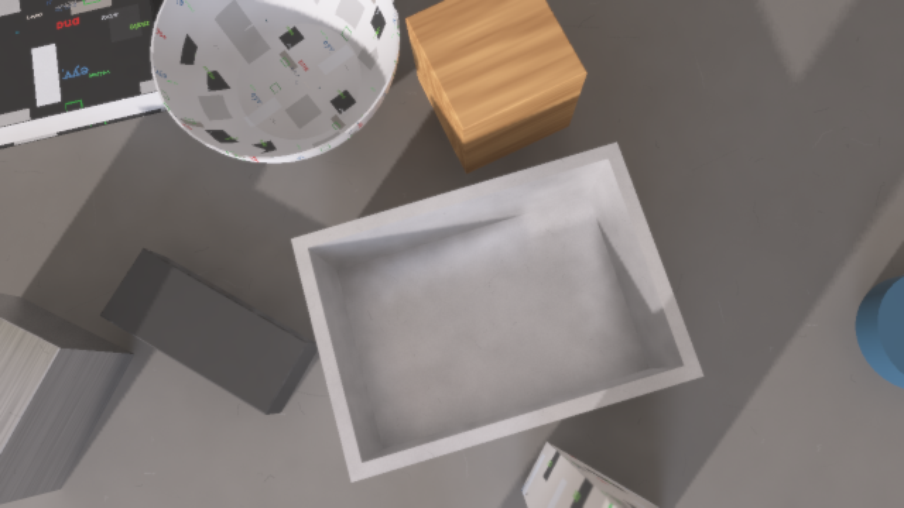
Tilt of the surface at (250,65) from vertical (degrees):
89°
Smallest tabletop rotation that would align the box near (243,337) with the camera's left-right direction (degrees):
29°
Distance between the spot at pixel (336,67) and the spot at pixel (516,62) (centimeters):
12 centimeters
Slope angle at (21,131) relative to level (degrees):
89°
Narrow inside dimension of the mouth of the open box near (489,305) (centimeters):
10 centimeters
